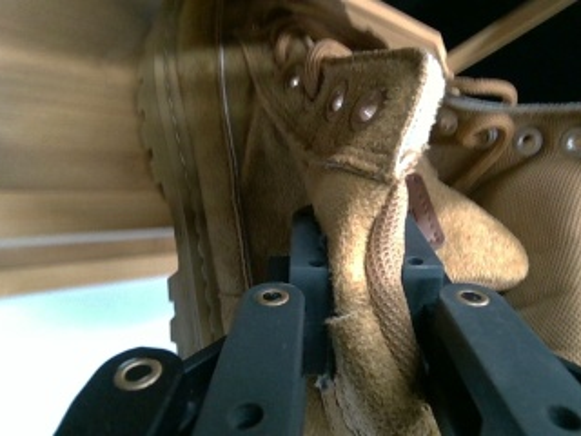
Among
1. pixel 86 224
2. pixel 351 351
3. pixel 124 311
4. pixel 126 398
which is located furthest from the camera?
pixel 124 311

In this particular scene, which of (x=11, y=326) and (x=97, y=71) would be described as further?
(x=11, y=326)

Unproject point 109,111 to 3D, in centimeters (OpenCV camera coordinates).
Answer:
(-8.9, -5.2, 19.9)

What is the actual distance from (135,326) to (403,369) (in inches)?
13.03

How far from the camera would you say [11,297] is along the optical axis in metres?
0.313

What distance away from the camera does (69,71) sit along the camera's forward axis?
0.634 feet

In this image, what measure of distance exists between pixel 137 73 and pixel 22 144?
70 mm

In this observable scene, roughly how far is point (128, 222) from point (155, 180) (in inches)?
1.01

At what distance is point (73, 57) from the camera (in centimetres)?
19.7

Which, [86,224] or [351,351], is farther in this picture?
[86,224]

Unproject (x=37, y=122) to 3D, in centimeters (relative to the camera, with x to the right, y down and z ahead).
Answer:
(-11.0, -4.2, 17.7)

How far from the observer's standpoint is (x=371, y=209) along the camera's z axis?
0.083 metres

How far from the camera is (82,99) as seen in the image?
19.3 cm

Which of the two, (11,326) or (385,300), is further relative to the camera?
(11,326)

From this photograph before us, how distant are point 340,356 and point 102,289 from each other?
1.065 ft

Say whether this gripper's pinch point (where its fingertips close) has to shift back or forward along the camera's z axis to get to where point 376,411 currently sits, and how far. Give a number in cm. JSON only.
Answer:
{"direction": "back", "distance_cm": 3.7}

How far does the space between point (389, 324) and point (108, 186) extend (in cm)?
15.4

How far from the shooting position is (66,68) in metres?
0.192

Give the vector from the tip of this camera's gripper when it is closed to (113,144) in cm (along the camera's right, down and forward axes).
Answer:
(-10.1, -4.3, 8.2)

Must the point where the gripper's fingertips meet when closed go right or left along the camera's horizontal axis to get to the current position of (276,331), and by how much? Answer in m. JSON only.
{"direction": "left", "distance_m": 0.019}

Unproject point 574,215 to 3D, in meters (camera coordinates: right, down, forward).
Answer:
(0.096, -0.001, 0.126)

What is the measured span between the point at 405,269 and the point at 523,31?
1.629ft

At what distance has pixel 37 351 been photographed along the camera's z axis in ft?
1.026

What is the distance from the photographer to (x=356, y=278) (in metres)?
0.079

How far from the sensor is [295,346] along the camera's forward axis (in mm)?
62

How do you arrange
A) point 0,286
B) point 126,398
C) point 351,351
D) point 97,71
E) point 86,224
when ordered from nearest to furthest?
1. point 126,398
2. point 351,351
3. point 86,224
4. point 97,71
5. point 0,286

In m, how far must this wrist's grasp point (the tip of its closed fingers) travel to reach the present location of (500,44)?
0.480
